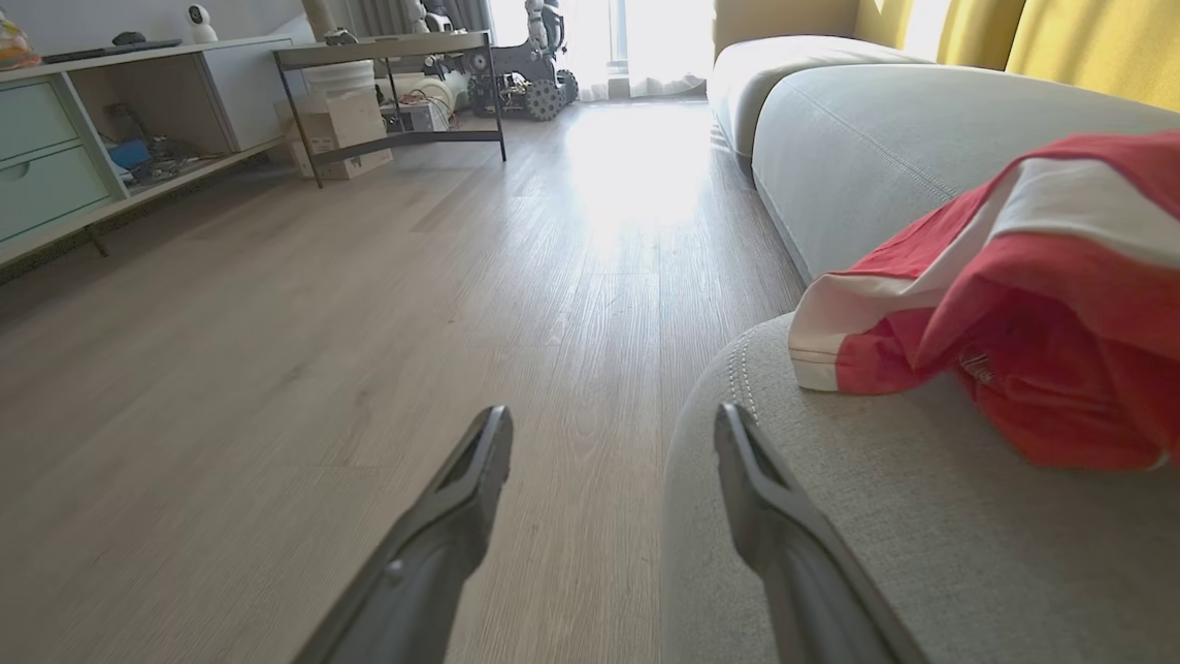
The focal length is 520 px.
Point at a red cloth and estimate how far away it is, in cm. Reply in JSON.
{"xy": [1070, 285], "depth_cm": 13.0}
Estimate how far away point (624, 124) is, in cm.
261.6
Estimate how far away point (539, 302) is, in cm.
108.6
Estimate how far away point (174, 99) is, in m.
1.687
